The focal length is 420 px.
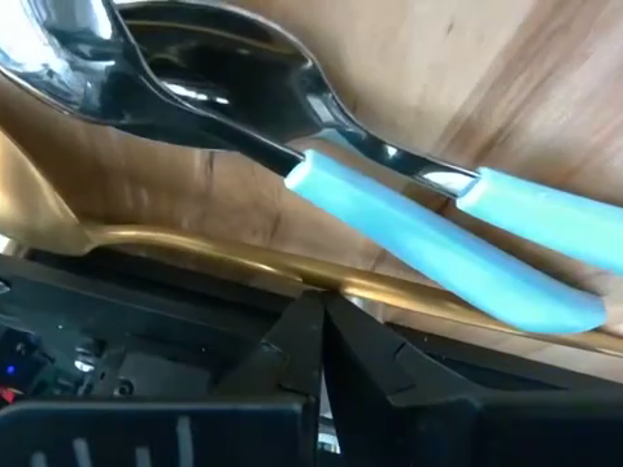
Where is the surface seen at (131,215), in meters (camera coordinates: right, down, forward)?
(-0.050, -0.005, 0.114)

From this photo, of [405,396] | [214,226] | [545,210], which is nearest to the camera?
[405,396]

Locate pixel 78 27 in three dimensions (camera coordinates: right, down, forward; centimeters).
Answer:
(-3.7, -3.2, 6.4)

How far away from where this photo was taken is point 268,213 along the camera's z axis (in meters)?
0.104

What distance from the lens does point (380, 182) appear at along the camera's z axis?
3.48 inches

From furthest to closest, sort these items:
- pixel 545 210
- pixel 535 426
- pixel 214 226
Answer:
pixel 214 226, pixel 545 210, pixel 535 426

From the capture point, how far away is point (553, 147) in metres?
0.077

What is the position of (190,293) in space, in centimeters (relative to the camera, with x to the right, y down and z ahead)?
(-3.7, 1.8, 12.4)

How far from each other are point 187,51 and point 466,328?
4.51 inches

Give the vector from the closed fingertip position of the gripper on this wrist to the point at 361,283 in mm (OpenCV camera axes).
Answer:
(10, -7, 0)

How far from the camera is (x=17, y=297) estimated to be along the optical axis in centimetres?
12.2

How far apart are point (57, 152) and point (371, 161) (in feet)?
0.242

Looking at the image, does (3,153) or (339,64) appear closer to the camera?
(339,64)

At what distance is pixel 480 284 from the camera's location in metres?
0.098

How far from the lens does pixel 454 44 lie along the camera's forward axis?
63 millimetres

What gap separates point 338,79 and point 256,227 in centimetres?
5.0

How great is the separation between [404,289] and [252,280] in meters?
0.045

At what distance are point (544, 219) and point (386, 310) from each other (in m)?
0.059

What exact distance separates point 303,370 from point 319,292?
0.040m

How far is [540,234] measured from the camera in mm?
85

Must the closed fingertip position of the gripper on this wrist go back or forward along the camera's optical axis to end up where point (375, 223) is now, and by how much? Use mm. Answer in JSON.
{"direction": "back", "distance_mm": 22}

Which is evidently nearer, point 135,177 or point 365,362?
point 365,362

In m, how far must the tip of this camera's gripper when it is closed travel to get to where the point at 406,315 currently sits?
0.036

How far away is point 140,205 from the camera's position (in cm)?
10.9

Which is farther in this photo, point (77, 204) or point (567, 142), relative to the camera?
point (77, 204)

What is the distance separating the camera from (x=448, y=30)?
0.202 ft

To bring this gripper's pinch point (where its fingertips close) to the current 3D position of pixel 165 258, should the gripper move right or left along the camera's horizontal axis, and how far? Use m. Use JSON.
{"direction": "left", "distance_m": 0.048}
